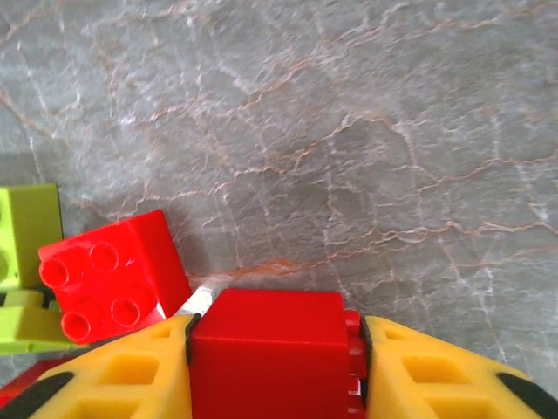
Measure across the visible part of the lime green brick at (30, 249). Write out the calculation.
Actual span ≈ 3.1 cm
Edges: (30, 186), (30, 286)
Span in the image = 286 − 186 = 100 px
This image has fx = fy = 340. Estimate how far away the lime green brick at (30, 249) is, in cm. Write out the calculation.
Distance from the camera = focal length × actual span ÷ span in the image = 340 × 3.1 ÷ 100 = 10.5 cm
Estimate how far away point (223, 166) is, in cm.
10.8
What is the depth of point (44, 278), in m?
0.095
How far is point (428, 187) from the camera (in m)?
0.102
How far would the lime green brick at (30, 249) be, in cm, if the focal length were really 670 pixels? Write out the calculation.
Distance from the camera = focal length × actual span ÷ span in the image = 670 × 3.1 ÷ 100 = 20.8 cm
